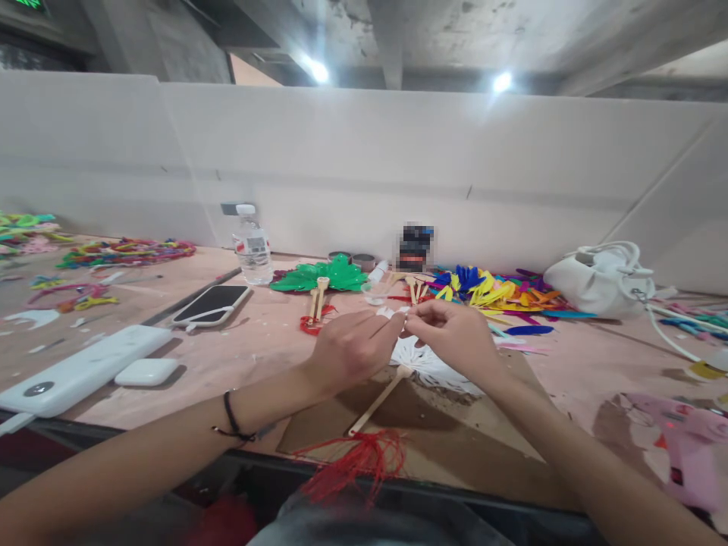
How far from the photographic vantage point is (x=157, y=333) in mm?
369

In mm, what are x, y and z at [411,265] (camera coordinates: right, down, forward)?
(131, -28, 661)

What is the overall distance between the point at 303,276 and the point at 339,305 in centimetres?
15.0

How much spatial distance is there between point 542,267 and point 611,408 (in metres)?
0.52

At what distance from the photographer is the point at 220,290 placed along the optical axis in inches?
20.60

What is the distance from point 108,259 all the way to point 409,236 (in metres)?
0.77

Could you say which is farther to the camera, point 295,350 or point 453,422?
point 295,350

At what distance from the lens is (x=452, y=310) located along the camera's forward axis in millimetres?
258

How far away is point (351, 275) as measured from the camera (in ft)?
1.94

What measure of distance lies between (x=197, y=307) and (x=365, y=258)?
0.41 metres

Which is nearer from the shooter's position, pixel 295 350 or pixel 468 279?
pixel 295 350

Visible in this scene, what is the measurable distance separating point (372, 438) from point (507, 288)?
49.5 cm

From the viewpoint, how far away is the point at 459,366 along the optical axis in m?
0.23

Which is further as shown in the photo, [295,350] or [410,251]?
[410,251]

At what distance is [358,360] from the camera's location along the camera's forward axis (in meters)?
0.23

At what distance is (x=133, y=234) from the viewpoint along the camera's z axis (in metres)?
0.82

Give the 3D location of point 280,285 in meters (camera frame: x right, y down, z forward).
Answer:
(-0.191, 0.039, 0.559)

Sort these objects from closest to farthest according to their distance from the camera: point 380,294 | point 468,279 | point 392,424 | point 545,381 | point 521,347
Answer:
point 392,424 < point 545,381 < point 521,347 < point 380,294 < point 468,279

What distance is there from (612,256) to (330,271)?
64.5 centimetres

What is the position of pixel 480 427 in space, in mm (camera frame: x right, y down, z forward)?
(133, 234, 269)

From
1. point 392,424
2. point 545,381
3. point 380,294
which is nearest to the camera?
point 392,424

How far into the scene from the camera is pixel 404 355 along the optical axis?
362 mm

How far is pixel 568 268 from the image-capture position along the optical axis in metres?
0.56
